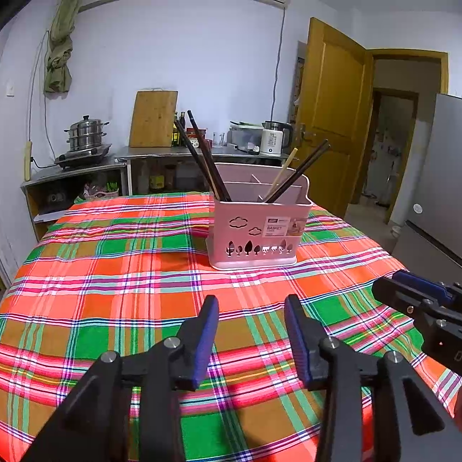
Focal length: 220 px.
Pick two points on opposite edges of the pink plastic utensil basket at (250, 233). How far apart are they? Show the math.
Real size ≈ 17.1 cm
Edge pixels: (255, 267), (264, 165)
Size in the image = sqrt((264 - 255)^2 + (267 - 165)^2) = 102 px
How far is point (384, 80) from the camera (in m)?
2.058
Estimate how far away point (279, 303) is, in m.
0.279
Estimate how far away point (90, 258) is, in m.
0.287
